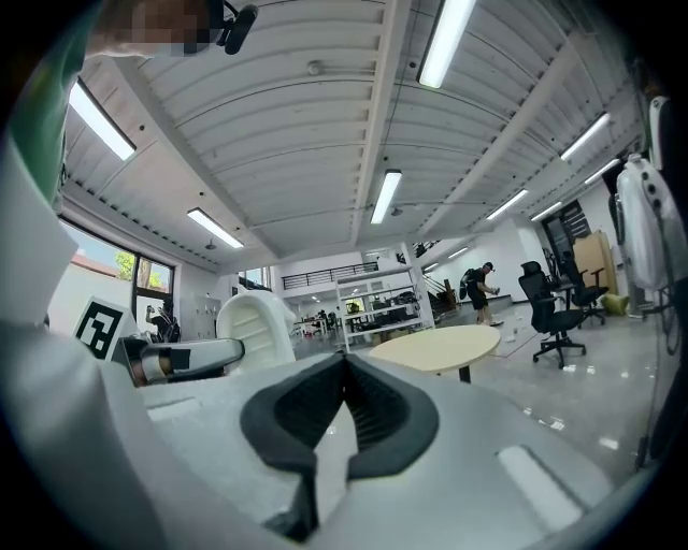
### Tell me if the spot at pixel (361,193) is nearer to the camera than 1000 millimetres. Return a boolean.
False

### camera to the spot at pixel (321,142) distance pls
I'd estimate 147.3 centimetres.

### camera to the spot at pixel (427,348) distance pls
100.3 centimetres or so.

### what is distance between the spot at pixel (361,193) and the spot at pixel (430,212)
approx 206.3 centimetres

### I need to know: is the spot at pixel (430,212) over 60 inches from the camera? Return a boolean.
True

